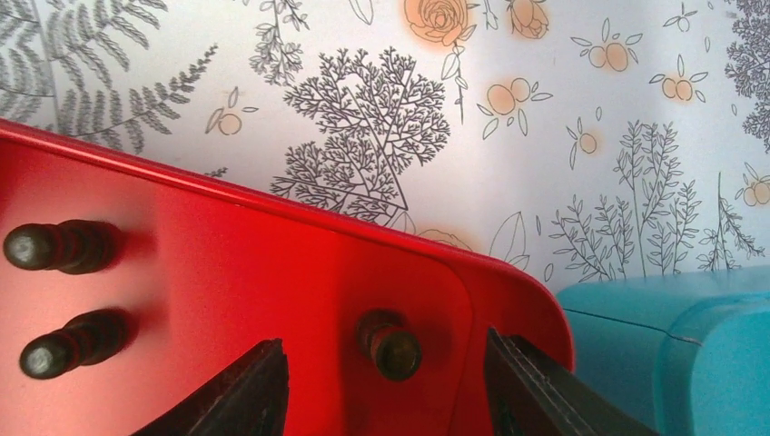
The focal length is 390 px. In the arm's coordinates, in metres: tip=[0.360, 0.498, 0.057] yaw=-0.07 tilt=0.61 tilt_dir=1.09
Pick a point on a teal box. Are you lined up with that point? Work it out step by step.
Teal box: at (672, 331)
Going straight down, the gripper lands at: (376, 343)
Offset right in the picture ≈ 0.072 m
Offset up in the picture ≈ 0.005 m
Picture right, in the arm's axes = (cos(yaw), sin(yaw)) = (cos(-0.07), sin(-0.07)) = (0.998, -0.070)
Picture up, in the arm's axes = (-sin(yaw), cos(yaw)) = (0.070, 0.998)
Move = offset right × picture right + offset up × picture up = 0.072 × (0.998, -0.070) + 0.005 × (0.070, 0.998) = (0.072, 0.000) m
New position = tip + move = (0.360, 0.498) + (0.072, 0.000) = (0.432, 0.498) m
Distance to move = √(0.072² + 0.000²) = 0.072 m
Lined up (within 0.02 m)? 0.072 ≥ 0.02, so no
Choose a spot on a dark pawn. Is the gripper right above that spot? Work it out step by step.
Dark pawn: at (78, 345)
Going straight down, the gripper lands at: (376, 343)
Offset right in the picture ≈ -0.080 m
Offset up in the picture ≈ 0.002 m
Picture right, in the arm's axes = (cos(yaw), sin(yaw)) = (cos(-0.07), sin(-0.07)) = (0.998, -0.070)
Picture up, in the arm's axes = (-sin(yaw), cos(yaw)) = (0.070, 0.998)
Move = offset right × picture right + offset up × picture up = -0.080 × (0.998, -0.070) + 0.002 × (0.070, 0.998) = (-0.080, 0.008) m
New position = tip + move = (0.360, 0.498) + (-0.080, 0.008) = (0.280, 0.506) m
Distance to move = √((-0.080)² + 0.008²) = 0.080 m
Lined up (within 0.02 m)? 0.080 ≥ 0.02, so no
